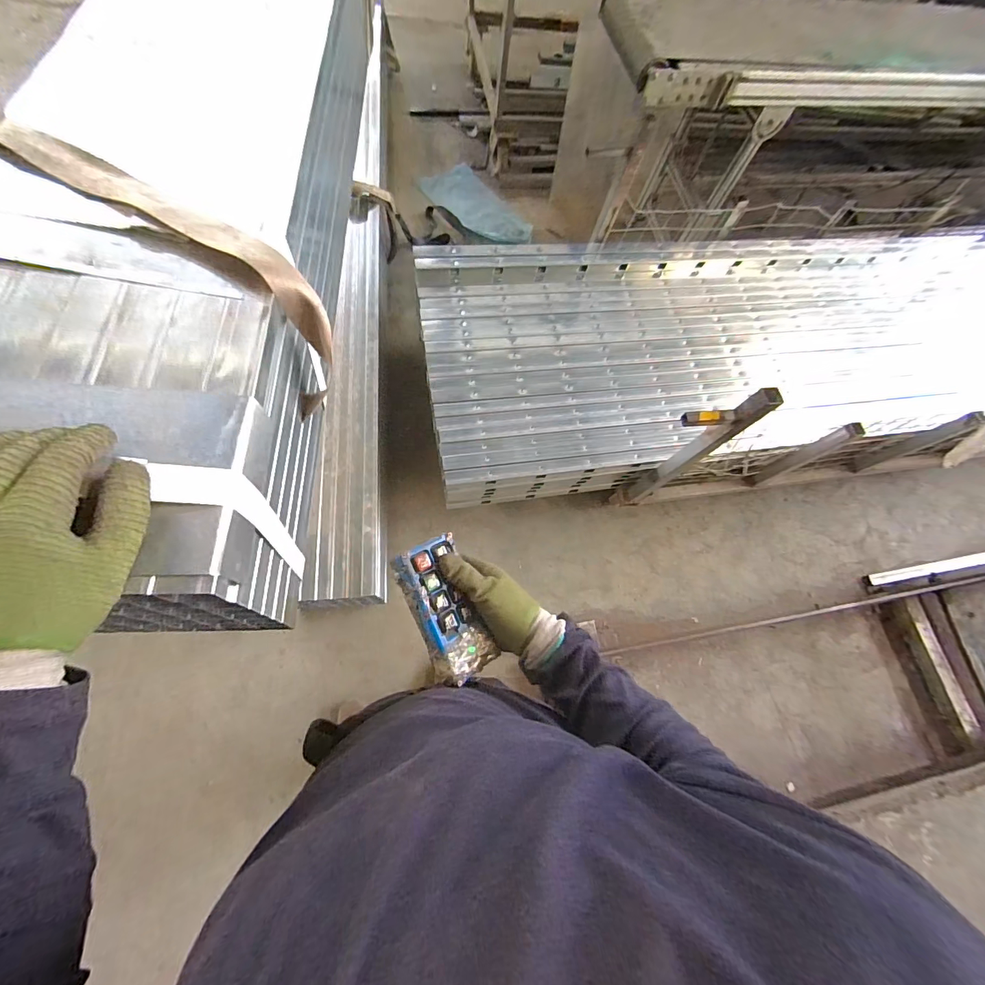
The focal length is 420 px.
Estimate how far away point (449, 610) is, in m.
0.469
